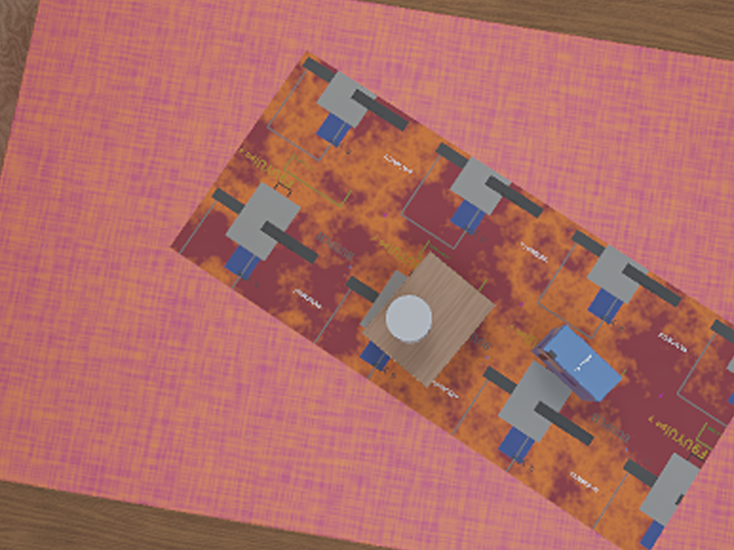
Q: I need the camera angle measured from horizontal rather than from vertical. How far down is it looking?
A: about 82°
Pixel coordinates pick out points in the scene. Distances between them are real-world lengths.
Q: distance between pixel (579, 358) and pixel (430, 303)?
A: about 13.9 cm
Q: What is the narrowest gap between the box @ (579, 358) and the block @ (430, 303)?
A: about 5.5 cm
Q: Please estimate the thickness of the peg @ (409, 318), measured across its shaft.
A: about 3.8 cm
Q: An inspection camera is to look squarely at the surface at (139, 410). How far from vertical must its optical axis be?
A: about 0°
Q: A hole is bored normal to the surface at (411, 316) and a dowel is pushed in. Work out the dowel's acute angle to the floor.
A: about 90°
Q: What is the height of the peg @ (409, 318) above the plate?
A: about 5.4 cm
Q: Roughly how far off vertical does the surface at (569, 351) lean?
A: about 90°
